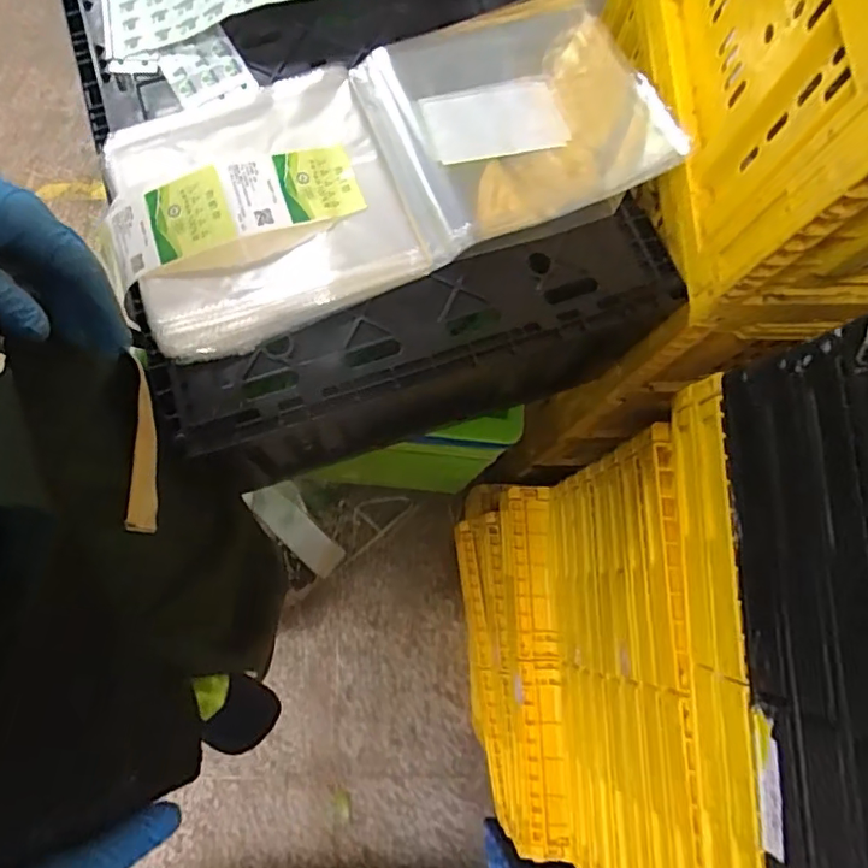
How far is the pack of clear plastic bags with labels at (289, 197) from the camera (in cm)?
51.7
